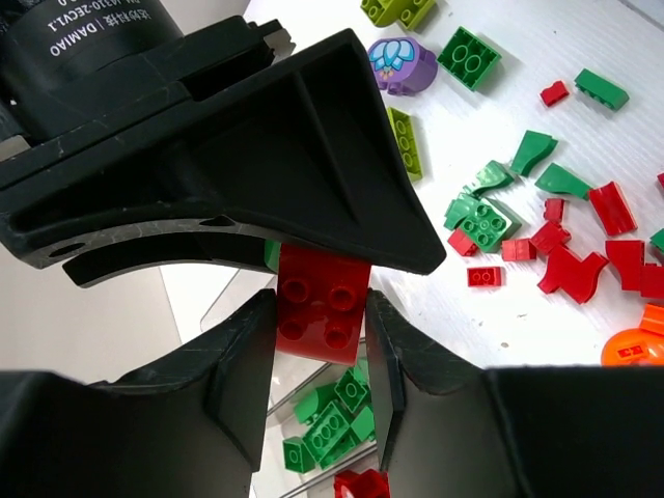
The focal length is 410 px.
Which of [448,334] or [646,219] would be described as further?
[448,334]

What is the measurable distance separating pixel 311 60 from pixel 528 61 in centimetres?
27.0

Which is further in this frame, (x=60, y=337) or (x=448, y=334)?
(x=60, y=337)

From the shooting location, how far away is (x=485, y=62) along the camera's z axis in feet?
1.040

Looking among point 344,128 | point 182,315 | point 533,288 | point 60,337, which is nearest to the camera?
point 344,128

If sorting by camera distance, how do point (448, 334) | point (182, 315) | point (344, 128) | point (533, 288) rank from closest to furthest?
point (344, 128), point (533, 288), point (448, 334), point (182, 315)

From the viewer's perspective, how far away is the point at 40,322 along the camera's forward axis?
1.899 feet

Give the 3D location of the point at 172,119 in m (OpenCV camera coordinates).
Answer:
(-0.037, -0.031, 0.092)

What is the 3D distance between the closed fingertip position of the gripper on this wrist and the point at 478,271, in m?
0.215

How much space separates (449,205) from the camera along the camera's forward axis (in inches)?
13.15

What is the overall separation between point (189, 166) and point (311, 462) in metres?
0.427

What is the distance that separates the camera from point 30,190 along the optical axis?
0.078 m

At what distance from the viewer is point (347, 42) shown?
4.49 inches

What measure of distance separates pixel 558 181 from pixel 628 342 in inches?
4.52

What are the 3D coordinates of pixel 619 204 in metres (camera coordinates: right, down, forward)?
(0.183, -0.032, 0.257)

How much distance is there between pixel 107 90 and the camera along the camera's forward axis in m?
0.097

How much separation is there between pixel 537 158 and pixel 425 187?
0.329 ft

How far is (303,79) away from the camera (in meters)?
0.116

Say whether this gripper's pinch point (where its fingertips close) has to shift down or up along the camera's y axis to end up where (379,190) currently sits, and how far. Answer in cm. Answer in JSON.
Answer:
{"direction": "up", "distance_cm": 3.7}

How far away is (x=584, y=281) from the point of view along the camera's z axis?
26.9 centimetres

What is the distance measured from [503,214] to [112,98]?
0.898ft

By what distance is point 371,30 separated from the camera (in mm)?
418

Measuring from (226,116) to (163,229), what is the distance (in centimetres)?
3.3

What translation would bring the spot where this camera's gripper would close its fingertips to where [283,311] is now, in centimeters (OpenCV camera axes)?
(-1.2, 0.4, -0.7)

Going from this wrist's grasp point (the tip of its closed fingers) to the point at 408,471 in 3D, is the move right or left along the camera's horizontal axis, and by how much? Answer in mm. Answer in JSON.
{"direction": "right", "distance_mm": 19}

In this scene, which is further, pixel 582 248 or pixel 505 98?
pixel 505 98

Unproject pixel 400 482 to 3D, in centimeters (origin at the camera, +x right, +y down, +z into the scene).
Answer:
(1.3, 4.4, 7.8)
